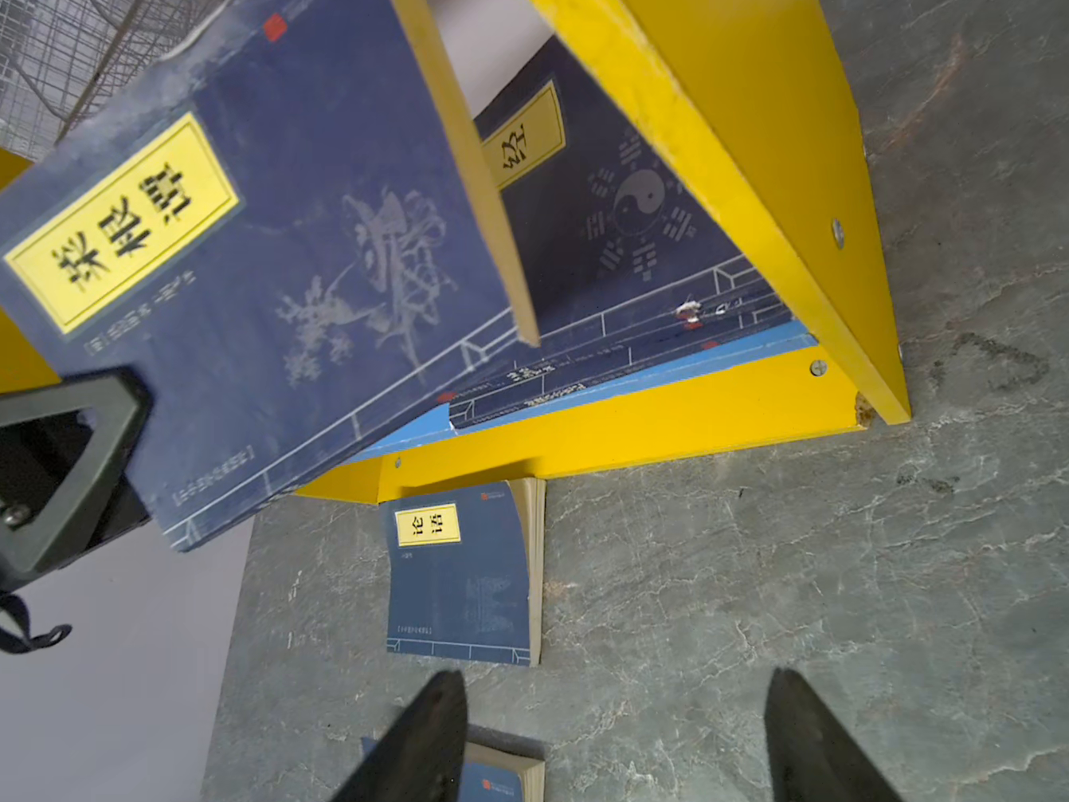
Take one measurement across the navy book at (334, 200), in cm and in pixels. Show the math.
True size ≈ 15.0 cm
Opposite edges: (106, 368), (464, 105)
Apparent size = √((464 - 106)² + (368 - 105)²) = 444 px
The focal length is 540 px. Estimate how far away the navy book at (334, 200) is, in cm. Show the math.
Distance = focal length × true size / apparent size = 540 × 15.0 / 444 = 18.2 cm
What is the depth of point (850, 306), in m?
0.194
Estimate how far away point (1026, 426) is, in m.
0.263
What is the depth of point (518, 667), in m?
0.414
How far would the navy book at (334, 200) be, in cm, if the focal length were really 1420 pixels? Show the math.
Distance = focal length × true size / apparent size = 1420 × 15.0 / 444 = 48.0 cm
